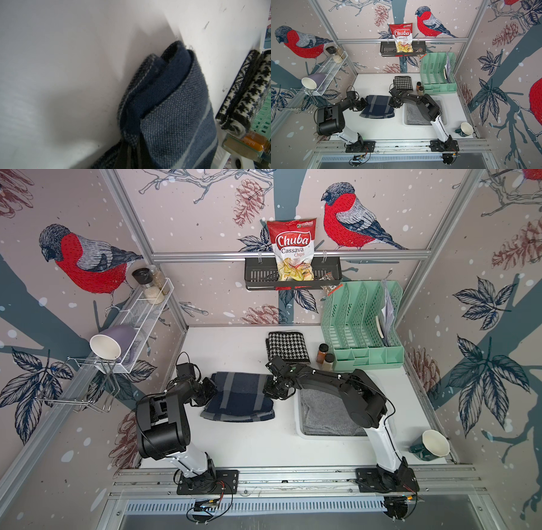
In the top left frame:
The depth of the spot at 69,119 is 6.9 cm.
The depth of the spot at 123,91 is 8.7 cm.
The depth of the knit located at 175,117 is 8.3 cm.
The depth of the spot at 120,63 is 7.7 cm.
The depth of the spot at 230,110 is 24.0 cm.
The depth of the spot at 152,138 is 8.1 cm.
